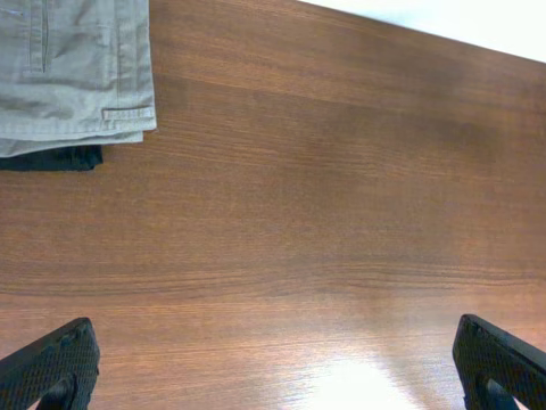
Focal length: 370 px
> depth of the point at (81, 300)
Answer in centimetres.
41.1 centimetres
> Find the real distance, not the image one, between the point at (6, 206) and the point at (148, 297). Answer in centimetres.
18.1 centimetres
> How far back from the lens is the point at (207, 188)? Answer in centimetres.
47.1 centimetres
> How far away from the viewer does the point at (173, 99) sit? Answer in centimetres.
47.1 centimetres
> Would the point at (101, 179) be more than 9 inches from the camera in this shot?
yes
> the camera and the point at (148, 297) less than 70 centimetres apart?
yes
